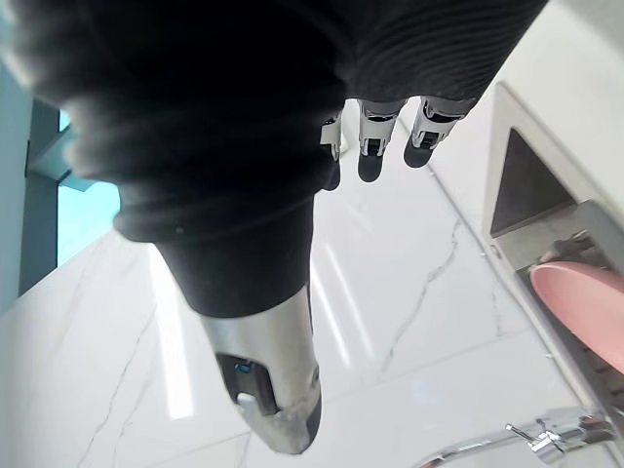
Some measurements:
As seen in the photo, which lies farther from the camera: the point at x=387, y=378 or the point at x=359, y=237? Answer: The point at x=359, y=237
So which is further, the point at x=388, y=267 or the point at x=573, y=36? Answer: The point at x=388, y=267
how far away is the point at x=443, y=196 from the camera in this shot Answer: 61.8 centimeters
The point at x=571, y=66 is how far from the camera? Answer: 19.0 centimeters
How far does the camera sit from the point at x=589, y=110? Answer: 18.1 centimeters
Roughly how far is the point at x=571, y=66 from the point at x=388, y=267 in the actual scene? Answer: 46.9 centimeters
